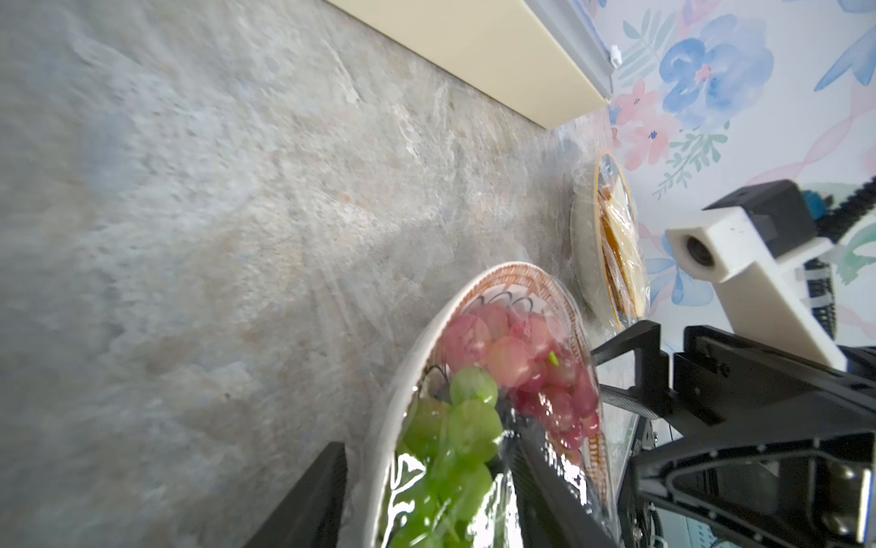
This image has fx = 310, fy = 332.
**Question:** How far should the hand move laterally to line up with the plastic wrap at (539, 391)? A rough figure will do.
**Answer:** Right: 0.05 m.

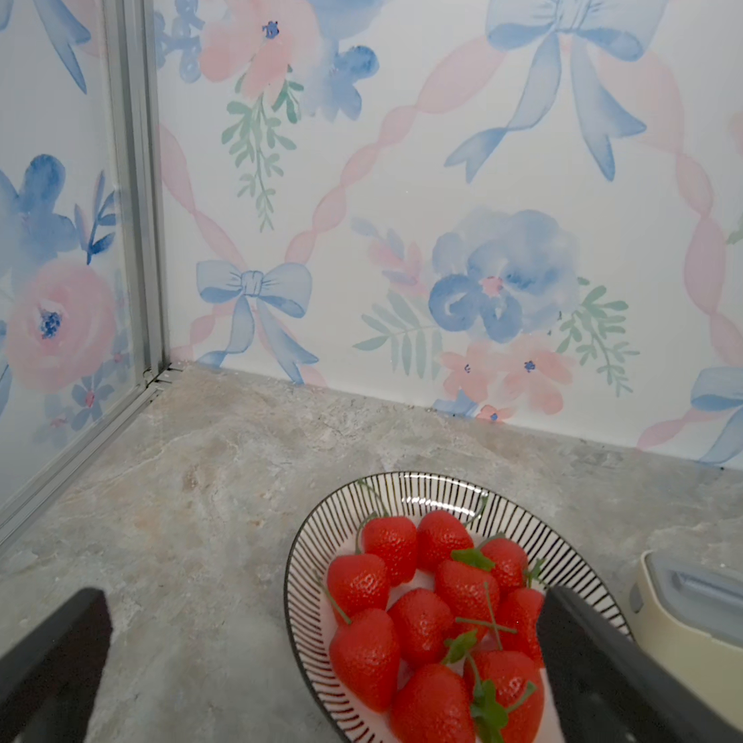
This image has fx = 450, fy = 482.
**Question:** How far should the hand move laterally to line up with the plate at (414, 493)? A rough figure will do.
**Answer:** Right: 0.07 m.

